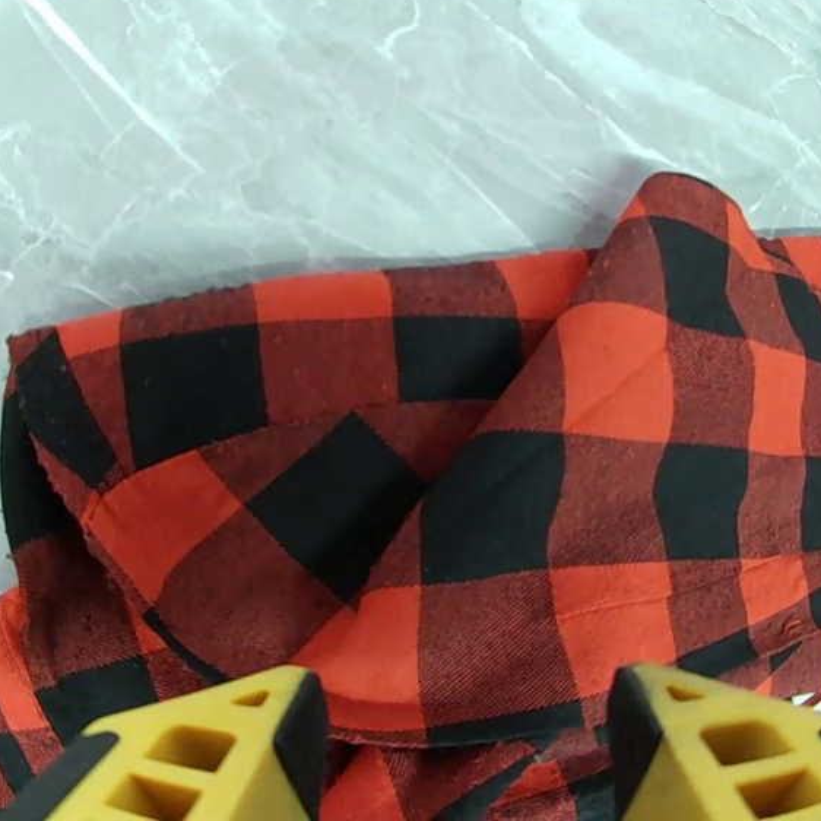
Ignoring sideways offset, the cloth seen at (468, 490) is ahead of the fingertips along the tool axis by 0.063 meters.
